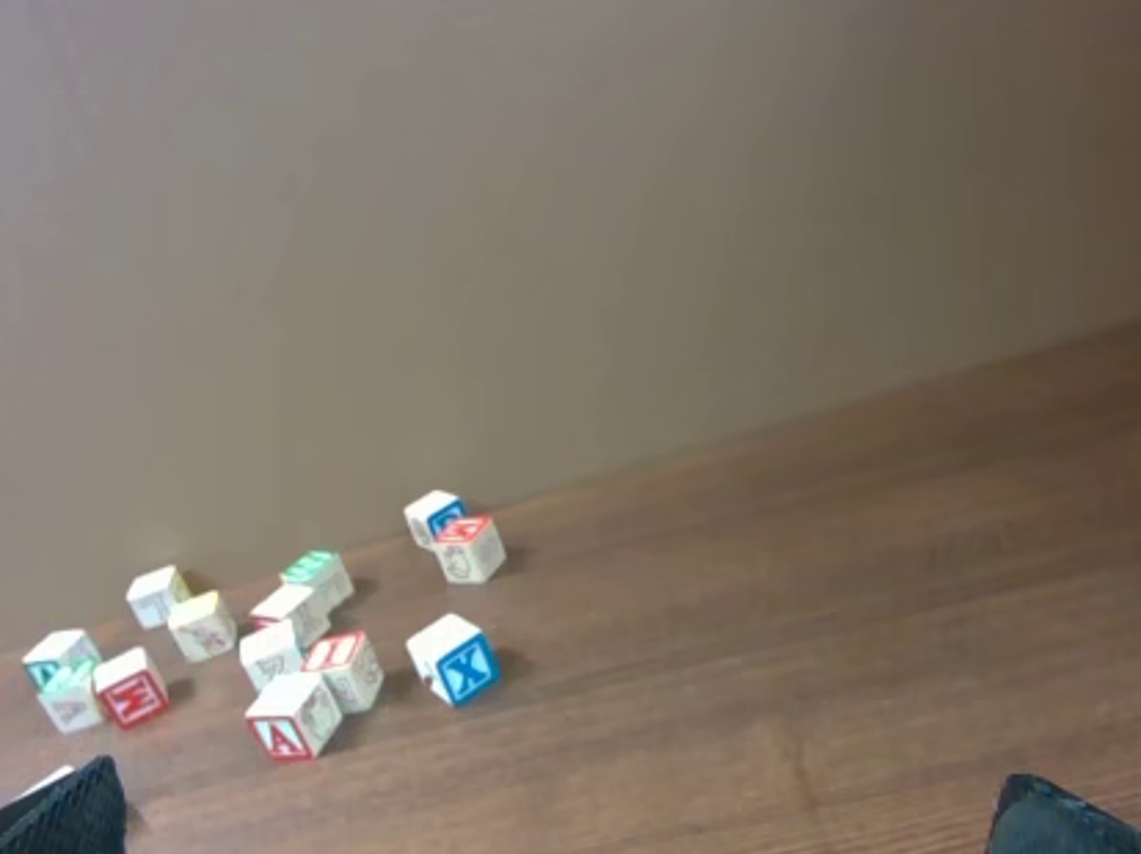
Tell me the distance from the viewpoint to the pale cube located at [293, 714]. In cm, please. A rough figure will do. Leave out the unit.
42

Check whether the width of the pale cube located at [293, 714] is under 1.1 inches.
no

